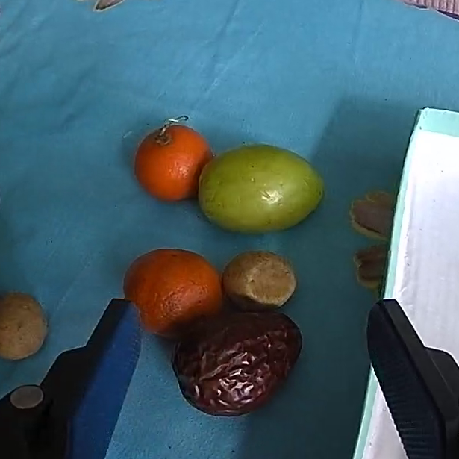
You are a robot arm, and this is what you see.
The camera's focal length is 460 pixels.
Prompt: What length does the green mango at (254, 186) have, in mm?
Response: It's about 51 millimetres long.

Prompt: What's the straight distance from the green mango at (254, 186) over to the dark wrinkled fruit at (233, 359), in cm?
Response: 6.9 centimetres or so.

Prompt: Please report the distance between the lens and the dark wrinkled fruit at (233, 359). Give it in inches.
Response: The depth is 5.1 inches.

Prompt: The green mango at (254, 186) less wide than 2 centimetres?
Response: nope

